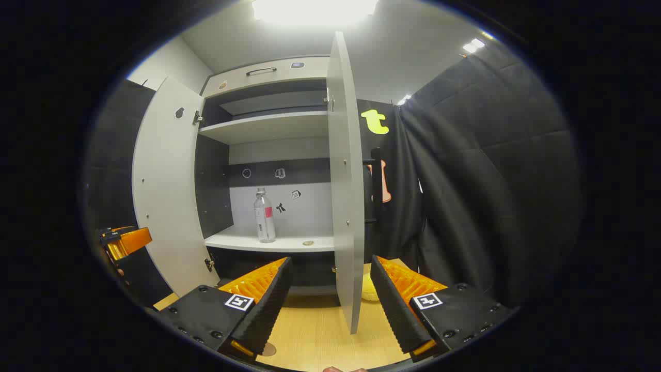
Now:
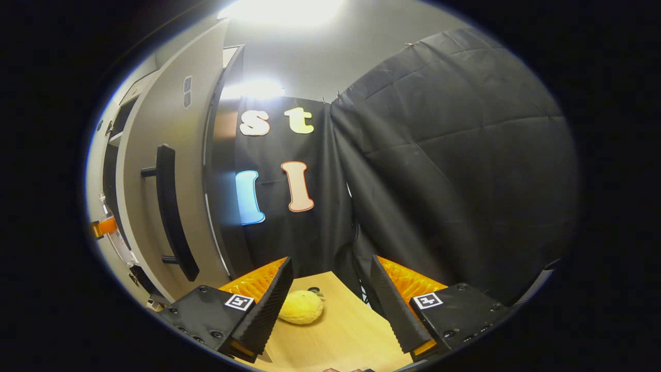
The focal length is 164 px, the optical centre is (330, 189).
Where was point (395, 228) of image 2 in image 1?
[459, 221]
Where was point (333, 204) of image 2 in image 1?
[406, 199]
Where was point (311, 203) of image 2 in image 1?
[389, 196]
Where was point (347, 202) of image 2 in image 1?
[418, 197]
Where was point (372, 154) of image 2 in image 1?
[443, 156]
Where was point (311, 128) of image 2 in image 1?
[386, 129]
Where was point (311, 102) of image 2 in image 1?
[381, 104]
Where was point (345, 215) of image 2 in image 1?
[416, 209]
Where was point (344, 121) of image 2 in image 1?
[416, 124]
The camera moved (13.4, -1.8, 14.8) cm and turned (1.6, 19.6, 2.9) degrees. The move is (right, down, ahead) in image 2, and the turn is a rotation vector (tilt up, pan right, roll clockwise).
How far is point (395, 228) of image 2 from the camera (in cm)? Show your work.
Same point in image 1: (459, 221)
Lens distortion: too large to triangulate
Depth by eye ≈ 73.4 cm
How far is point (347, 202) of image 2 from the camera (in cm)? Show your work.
Same point in image 1: (418, 197)
Lens distortion: too large to triangulate
Depth by eye ≈ 104.8 cm
